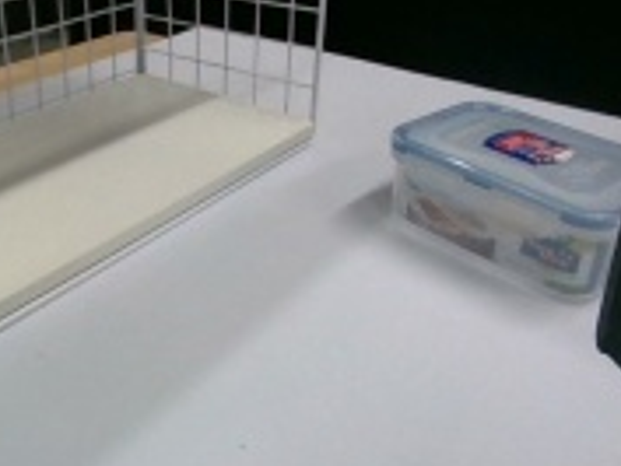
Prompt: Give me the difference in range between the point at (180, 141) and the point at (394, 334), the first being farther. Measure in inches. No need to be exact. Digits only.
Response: 5

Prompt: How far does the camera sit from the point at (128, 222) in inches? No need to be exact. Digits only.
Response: 15

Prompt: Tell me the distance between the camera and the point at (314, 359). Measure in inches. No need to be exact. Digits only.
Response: 13

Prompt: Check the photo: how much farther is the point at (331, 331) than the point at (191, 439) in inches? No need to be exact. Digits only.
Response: 3

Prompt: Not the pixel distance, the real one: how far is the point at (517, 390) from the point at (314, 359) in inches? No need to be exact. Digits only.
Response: 3

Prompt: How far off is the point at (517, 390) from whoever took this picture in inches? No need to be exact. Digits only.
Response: 13

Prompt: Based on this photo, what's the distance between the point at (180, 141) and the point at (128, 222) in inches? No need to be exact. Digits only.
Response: 4

